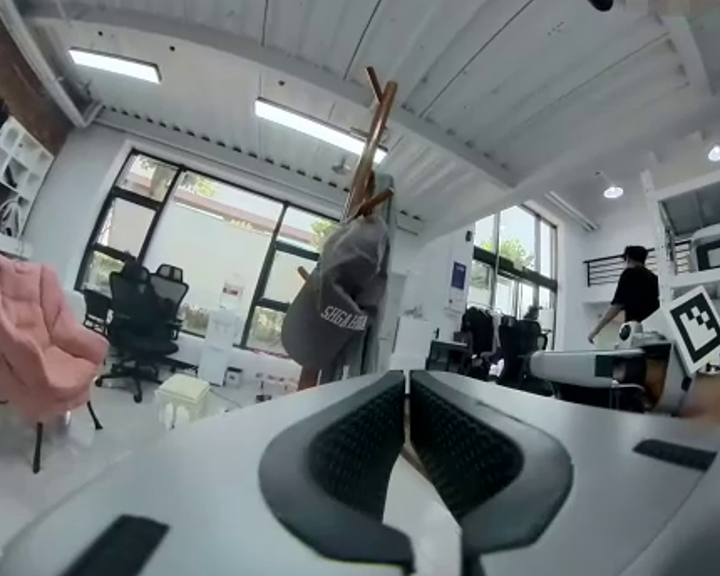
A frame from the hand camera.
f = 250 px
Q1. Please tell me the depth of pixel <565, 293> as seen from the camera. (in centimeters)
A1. ~571.1 centimeters

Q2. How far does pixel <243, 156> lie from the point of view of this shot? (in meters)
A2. ~3.175 meters

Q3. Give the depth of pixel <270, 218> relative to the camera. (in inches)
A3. ~143.6 inches

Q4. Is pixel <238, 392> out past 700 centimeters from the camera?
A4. no

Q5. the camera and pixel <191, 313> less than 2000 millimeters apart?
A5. no

